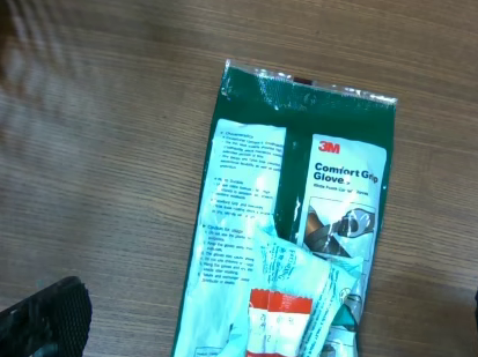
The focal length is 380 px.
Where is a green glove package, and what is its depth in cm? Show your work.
Pixel: (296, 173)
Edges: (198, 215), (373, 245)
Size in the image = sqrt((373 - 198)**2 + (245 - 215)**2) = 178 px
Actual size ~ 12.5 cm
Depth = focal length * actual size / size in the image = 380 * 12.5 / 178 = 26.7 cm
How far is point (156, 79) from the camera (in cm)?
28.1
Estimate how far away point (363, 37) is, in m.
0.312
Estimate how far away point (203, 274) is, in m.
0.250
